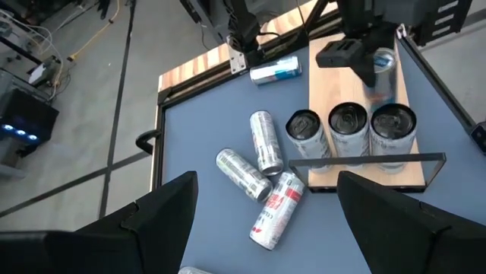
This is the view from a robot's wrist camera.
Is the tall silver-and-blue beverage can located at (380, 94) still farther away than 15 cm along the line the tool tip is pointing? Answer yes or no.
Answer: Yes.
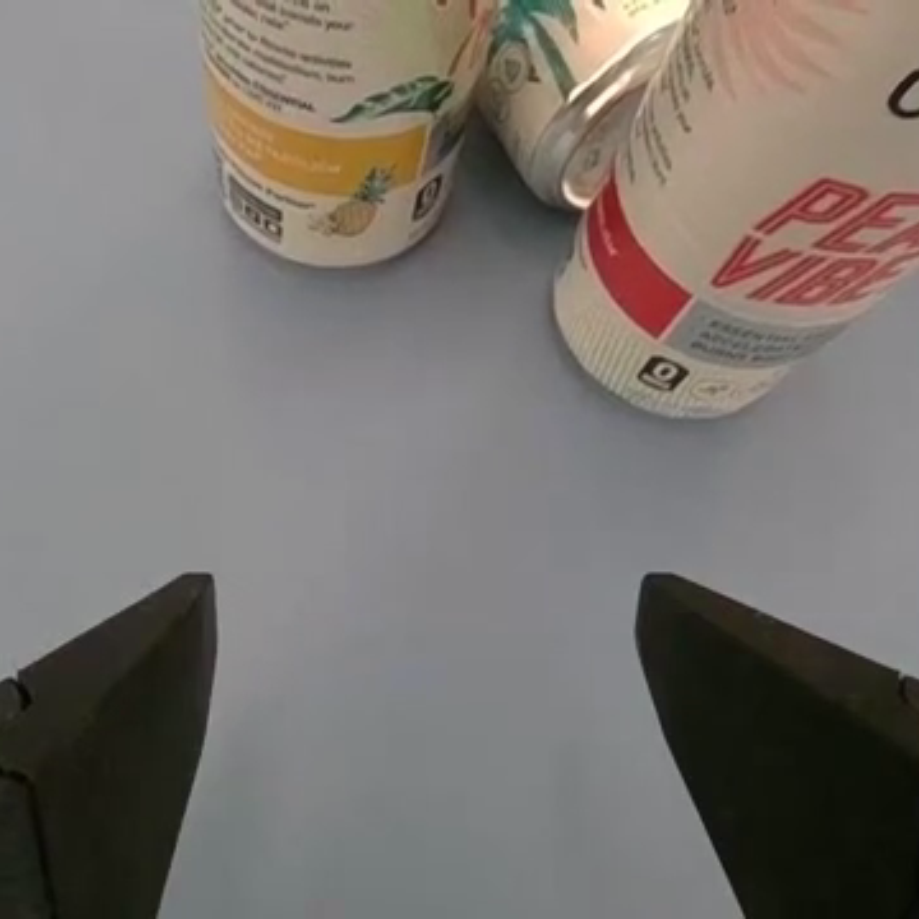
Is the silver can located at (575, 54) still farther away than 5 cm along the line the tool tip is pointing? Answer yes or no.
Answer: Yes.
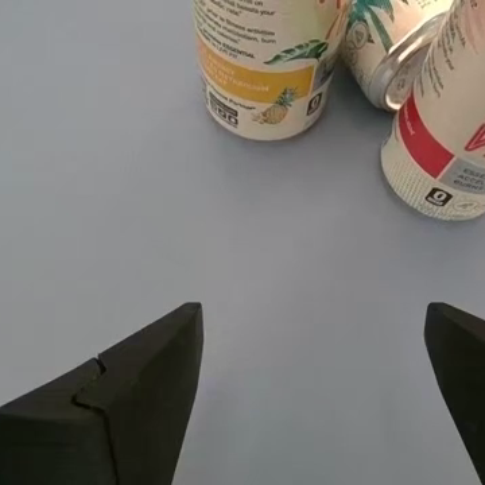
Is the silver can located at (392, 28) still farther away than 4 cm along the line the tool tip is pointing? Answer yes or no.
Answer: Yes.
